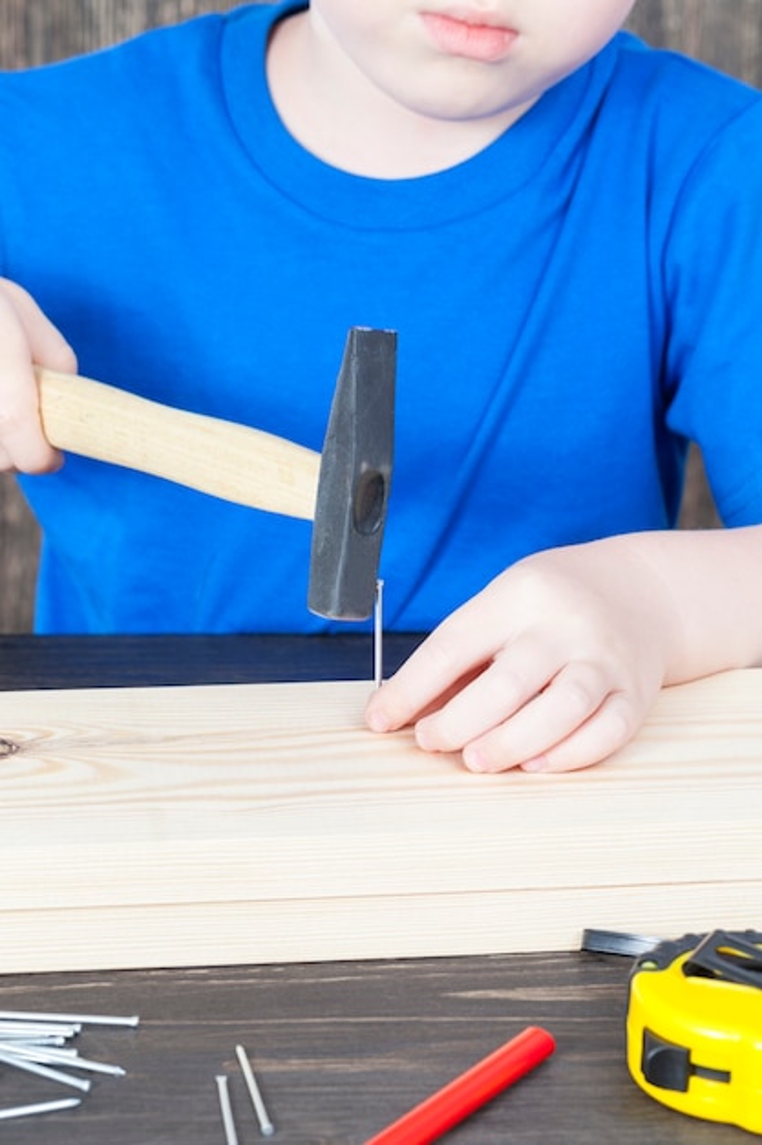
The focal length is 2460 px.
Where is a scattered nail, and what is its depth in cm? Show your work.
Location: (254, 1094)
Endpoints: (238, 1047), (269, 1136)
Apparent size = √((269 - 238)² + (1136 - 1047)²) = 94 px
True size ≈ 2.7 cm
Depth = focal length × true size / apparent size = 2460 × 2.7 / 94 = 70.7 cm
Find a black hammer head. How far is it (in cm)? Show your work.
Location: (355, 480)
Endpoints: (337, 619), (373, 330)
Apparent size = √((373 - 337)² + (619 - 330)²) = 291 px
True size ≈ 10.2 cm
Depth = focal length × true size / apparent size = 2460 × 10.2 / 291 = 86.2 cm
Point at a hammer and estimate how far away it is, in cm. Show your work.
Location: (264, 461)
Endpoints: (41, 399), (388, 498)
Apparent size = √((388 - 41)² + (498 - 399)²) = 361 px
True size ≈ 13.3 cm
Depth = focal length × true size / apparent size = 2460 × 13.3 / 361 = 90.6 cm
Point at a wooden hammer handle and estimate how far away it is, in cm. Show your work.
Location: (179, 445)
Endpoints: (41, 401), (315, 489)
Apparent size = √((315 - 41)² + (489 - 401)²) = 288 px
True size ≈ 10.9 cm
Depth = focal length × true size / apparent size = 2460 × 10.9 / 288 = 93.1 cm
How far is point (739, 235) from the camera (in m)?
1.165
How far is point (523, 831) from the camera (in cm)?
81.9
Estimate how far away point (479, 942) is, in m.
0.818
